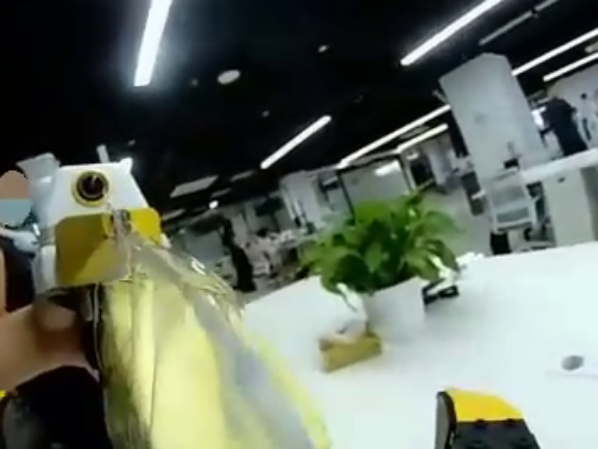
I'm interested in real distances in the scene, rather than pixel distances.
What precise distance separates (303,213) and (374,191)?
1124mm

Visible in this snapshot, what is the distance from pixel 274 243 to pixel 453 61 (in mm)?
4066

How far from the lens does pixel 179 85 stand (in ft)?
10.475

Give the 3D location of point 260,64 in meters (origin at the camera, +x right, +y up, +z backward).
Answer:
(-0.332, 1.657, -3.436)

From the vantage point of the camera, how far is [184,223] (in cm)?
528.4

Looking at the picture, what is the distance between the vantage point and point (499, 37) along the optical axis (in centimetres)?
433.2

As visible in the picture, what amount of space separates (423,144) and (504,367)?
17.236ft

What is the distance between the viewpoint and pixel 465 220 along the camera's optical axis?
4.876m

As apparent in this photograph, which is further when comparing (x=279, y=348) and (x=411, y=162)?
(x=411, y=162)

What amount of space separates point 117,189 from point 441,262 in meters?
0.712

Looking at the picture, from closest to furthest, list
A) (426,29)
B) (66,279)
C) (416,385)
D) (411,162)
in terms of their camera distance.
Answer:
1. (66,279)
2. (416,385)
3. (426,29)
4. (411,162)

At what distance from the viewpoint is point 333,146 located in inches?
214.45

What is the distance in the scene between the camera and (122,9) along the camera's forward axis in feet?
6.505

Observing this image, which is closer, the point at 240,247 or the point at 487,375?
the point at 487,375

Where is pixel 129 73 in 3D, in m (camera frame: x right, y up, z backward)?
(-1.418, 1.362, -2.673)

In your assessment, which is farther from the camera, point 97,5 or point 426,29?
point 426,29

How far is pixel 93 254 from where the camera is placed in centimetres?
11.7

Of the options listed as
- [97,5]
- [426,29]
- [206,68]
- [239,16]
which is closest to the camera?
[97,5]

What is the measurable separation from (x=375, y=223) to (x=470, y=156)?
5.046m

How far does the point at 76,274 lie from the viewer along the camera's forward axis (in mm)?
115

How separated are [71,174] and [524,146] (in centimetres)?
565.7

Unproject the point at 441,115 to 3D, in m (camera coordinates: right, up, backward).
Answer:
(2.346, 1.725, -5.242)

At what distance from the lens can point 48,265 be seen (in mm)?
136
